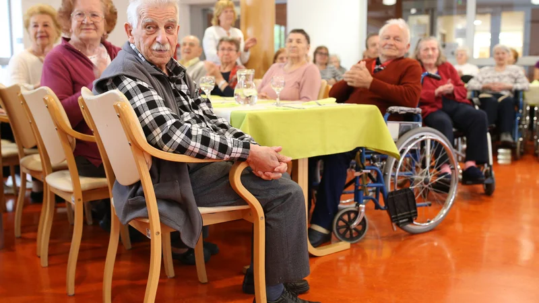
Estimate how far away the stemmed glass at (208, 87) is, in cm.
278.1
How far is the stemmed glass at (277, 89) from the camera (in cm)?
271.7
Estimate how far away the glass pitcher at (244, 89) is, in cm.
261.3
